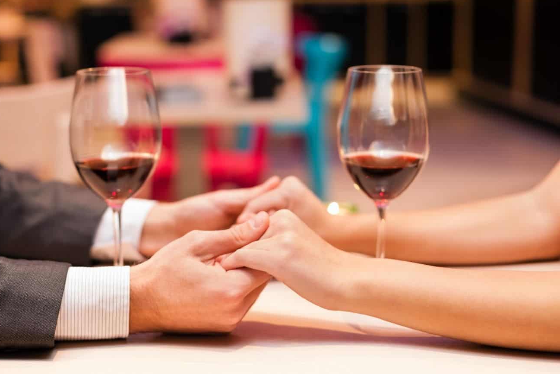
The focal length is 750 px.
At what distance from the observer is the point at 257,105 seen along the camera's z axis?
3.00 metres

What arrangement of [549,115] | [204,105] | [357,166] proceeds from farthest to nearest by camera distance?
[549,115] > [204,105] > [357,166]

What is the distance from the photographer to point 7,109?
231 cm

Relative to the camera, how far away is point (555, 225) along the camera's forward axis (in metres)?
1.12

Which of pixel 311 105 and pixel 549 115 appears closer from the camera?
pixel 311 105

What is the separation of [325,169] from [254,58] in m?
0.94

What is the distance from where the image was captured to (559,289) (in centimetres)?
84

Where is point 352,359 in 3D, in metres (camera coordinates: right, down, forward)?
(0.07, 0.18, 0.78)

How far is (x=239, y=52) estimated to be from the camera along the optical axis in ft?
11.1

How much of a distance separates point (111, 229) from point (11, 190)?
0.60 feet

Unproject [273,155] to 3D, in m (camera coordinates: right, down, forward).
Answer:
(-0.05, -0.25, 5.97)

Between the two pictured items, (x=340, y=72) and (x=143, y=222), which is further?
(x=340, y=72)

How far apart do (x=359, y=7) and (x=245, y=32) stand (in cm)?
643

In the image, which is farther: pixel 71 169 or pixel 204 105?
pixel 204 105

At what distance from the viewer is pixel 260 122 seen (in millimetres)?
2917

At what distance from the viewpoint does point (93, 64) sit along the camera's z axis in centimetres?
904

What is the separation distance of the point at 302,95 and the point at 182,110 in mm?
571

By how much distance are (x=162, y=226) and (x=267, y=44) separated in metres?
2.31

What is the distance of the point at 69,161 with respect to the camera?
2.30m

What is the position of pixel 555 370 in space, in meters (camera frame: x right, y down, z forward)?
(0.28, 0.19, 0.77)

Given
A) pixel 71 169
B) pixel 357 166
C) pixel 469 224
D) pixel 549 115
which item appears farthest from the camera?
pixel 549 115

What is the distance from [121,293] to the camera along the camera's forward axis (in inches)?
33.5

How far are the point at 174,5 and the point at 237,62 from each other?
7.35 feet
